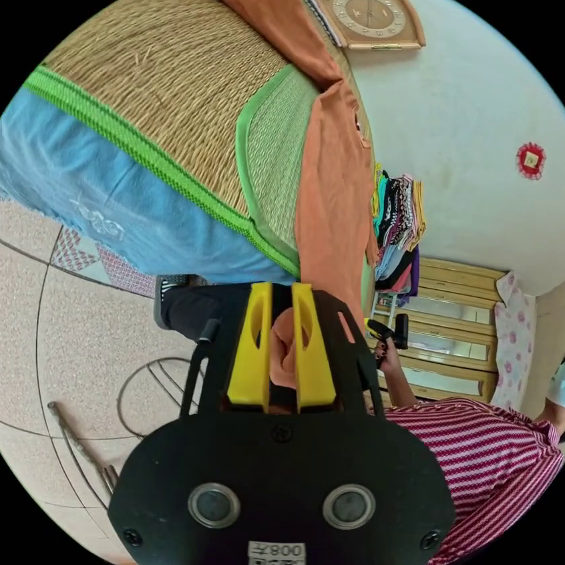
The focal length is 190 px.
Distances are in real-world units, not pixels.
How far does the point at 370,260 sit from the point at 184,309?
1.101 meters

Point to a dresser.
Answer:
(453,366)

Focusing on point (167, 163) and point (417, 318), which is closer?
point (167, 163)

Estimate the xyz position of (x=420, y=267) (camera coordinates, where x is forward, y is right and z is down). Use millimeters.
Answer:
(1995, 1737, -210)

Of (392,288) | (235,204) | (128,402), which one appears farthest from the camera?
(392,288)

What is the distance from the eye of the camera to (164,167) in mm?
115

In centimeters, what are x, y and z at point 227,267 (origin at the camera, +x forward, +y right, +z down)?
(28.0, -8.4, -2.3)

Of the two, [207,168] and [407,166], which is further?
[407,166]

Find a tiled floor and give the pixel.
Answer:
(26, 312)

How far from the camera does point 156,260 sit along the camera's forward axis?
28.7cm

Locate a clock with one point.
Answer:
[373,15]

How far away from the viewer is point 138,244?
0.250 m

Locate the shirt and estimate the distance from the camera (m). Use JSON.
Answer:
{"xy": [329, 185], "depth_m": 0.409}

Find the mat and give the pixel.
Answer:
[159, 65]

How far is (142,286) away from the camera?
2.222 feet

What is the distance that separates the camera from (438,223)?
1440 mm

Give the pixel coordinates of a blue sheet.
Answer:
(113, 185)

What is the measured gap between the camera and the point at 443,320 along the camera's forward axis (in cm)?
168.9

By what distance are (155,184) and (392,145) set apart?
4.875ft

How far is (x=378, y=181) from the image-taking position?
114.3 centimetres

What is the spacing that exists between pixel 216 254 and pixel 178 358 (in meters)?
0.886

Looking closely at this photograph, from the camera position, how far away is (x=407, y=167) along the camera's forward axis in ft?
3.523
